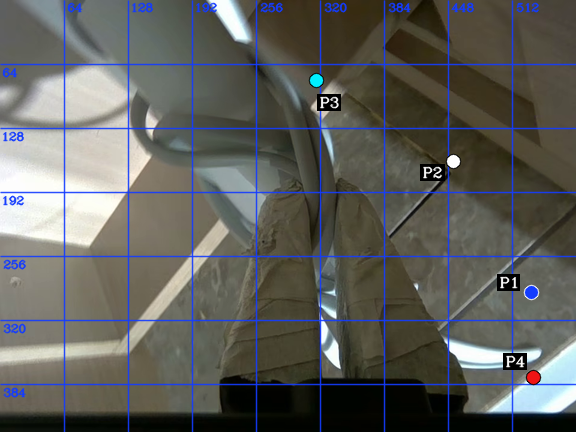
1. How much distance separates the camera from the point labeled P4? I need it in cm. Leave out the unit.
27.2
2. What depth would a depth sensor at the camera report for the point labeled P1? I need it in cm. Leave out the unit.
27.7
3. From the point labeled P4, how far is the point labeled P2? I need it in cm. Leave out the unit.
17.5
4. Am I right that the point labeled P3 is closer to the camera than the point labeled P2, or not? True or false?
true
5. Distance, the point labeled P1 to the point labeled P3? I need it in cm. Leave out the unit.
21.8
